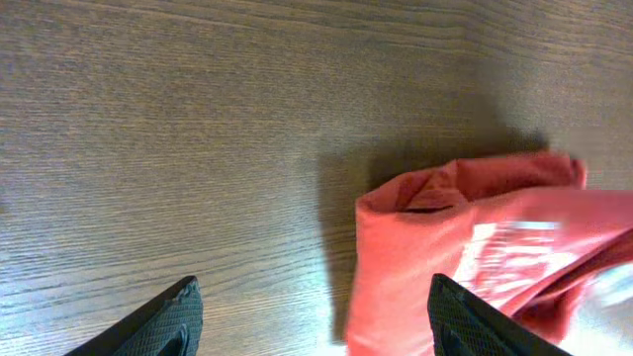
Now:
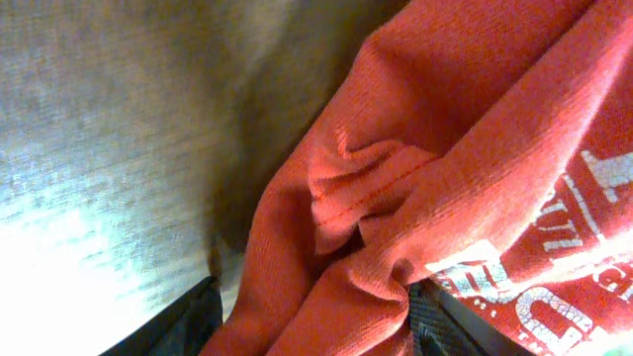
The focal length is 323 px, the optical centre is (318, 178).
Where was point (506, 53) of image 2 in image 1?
[467, 177]
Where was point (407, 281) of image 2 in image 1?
moved
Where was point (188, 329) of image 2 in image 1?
on the gripper
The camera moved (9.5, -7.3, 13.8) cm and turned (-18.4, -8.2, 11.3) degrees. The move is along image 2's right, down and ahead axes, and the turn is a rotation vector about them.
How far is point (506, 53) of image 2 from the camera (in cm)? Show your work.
Same point in image 1: (467, 177)
Lens distortion: small
Corrected for the turn = (467, 177) rotated by (18.4, 8.2, -11.3) degrees = (527, 25)
Parallax in y = 25 - 53 = -28 px
Pixels from centre = 25 - 178 = -153 px
Depth = (focal length * move down - pixels from centre * move ahead) / parallax = (323 * (-7.3) - (-153) * 13.8) / (-28) = (-2357.9 - (-2111.4)) / (-28) = -246.5 / (-28) = 8.8 cm
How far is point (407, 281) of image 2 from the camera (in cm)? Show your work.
Same point in image 1: it moved, so can't triangulate
Depth: about 8.4 cm
